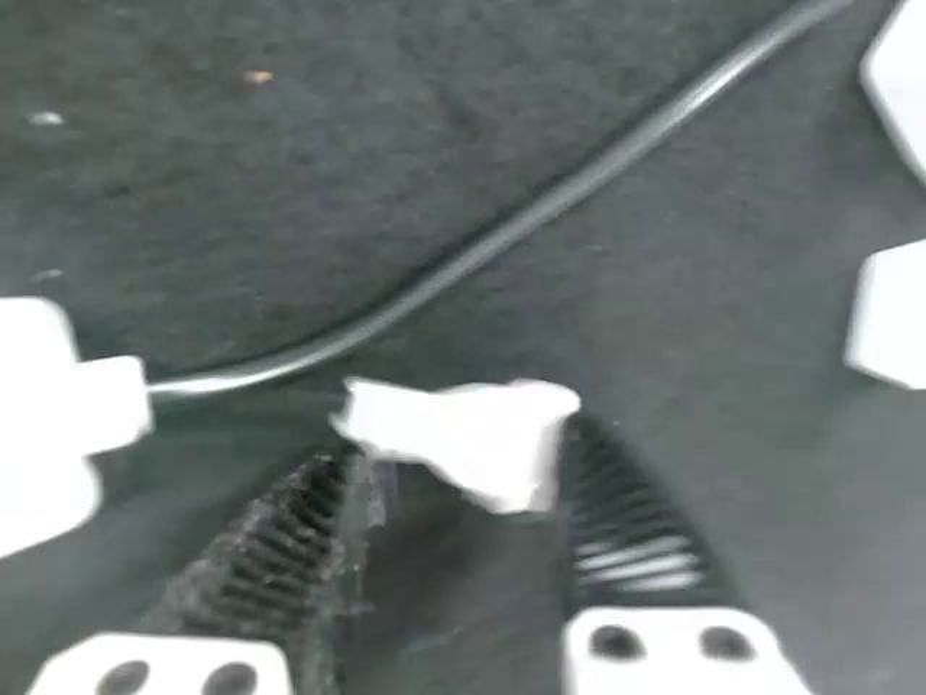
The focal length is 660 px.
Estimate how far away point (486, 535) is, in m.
0.136
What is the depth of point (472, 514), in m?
0.132
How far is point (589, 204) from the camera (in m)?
0.117
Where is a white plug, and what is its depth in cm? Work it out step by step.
Position in the image: (456, 420)
Endpoints: (356, 445), (557, 447)
Size in the image = sqrt((557 - 356)^2 + (447 - 445)^2) = 201 px
Actual size: about 3.5 cm
Depth = focal length * actual size / size in the image = 660 * 3.5 / 201 = 11.5 cm
